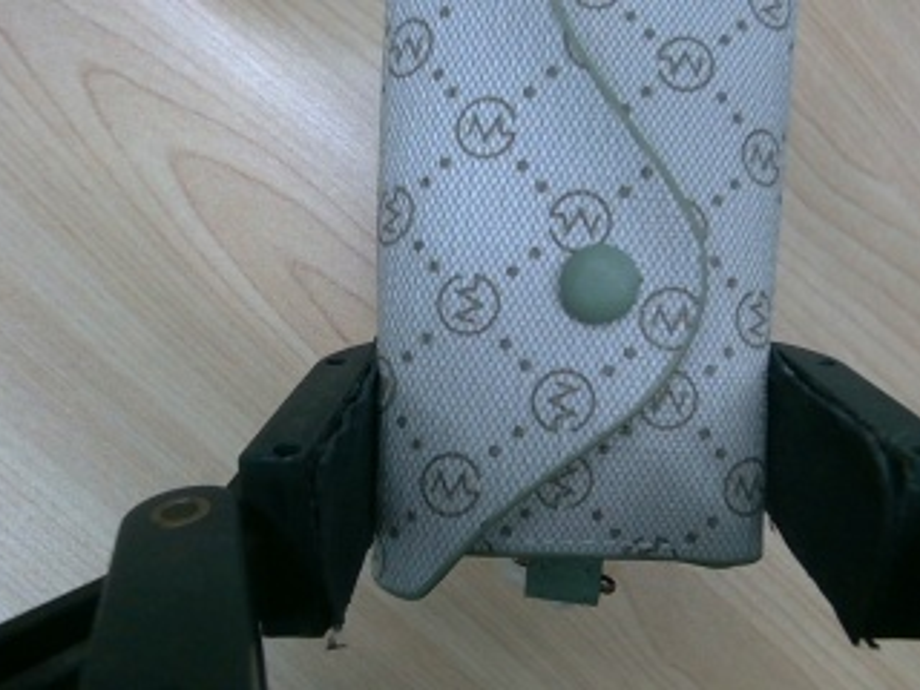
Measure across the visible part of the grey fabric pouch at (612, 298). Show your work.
Actual size ~ 5.4 cm
Edge pixels: (380, 297), (768, 300)
Size in the image = sqrt((768 - 380)**2 + (300 - 297)**2) = 388 px
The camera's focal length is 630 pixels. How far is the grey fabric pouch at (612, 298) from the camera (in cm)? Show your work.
Distance from the camera = focal length * actual size / size in the image = 630 * 5.4 / 388 = 8.8 cm
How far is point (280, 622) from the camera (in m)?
0.071
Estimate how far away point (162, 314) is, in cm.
14.9
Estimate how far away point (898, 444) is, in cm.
6.7
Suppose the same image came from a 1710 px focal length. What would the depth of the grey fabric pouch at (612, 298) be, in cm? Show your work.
Distance from the camera = focal length * actual size / size in the image = 1710 * 5.4 / 388 = 23.8 cm
